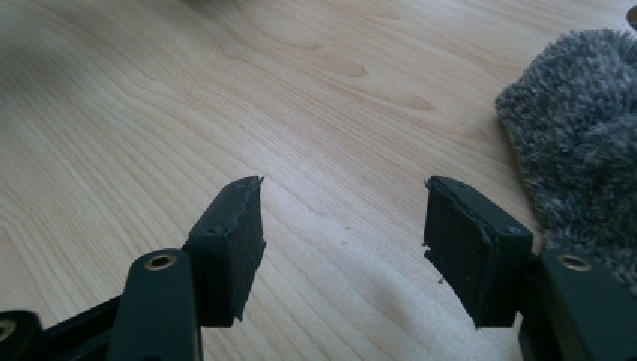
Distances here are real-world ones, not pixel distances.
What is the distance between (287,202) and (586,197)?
0.133m

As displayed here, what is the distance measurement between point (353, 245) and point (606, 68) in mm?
127

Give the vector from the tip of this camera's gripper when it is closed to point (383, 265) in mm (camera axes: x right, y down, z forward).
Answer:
(22, 33, 38)

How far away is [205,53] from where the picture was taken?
0.239 m

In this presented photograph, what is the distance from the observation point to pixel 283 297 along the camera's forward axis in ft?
0.480

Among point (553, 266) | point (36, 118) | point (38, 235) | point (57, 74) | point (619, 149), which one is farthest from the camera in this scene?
point (57, 74)

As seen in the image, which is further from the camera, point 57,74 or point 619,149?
point 57,74

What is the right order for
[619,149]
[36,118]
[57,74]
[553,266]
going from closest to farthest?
[553,266] → [619,149] → [36,118] → [57,74]

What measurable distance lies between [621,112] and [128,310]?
0.173 metres

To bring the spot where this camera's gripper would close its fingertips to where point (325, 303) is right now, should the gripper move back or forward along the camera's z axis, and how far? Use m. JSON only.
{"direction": "forward", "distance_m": 0.031}

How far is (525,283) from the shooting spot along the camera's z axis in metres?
0.067

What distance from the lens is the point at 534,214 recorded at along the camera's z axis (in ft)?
0.516

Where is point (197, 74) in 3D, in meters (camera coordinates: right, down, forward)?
(-0.084, -0.074, 0.227)

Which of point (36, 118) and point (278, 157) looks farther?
point (36, 118)

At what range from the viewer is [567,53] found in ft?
0.460

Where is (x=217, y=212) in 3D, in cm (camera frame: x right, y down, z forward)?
(-2.5, 0.8, 8.0)

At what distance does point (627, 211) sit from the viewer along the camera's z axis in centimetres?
11.7

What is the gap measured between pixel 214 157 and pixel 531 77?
0.168m

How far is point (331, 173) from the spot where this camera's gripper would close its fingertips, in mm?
66

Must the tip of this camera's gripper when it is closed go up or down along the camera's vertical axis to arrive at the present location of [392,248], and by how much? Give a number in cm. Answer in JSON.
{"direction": "down", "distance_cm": 2.6}

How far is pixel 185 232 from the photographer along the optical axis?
0.545 feet

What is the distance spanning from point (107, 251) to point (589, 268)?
7.43 inches

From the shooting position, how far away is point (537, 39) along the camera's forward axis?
22.1cm

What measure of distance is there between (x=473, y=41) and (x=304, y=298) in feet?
0.669

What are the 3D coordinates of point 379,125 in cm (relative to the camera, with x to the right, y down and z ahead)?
(3.6, -3.2, 19.2)

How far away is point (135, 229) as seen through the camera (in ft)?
0.554

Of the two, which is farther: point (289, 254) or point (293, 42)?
point (293, 42)
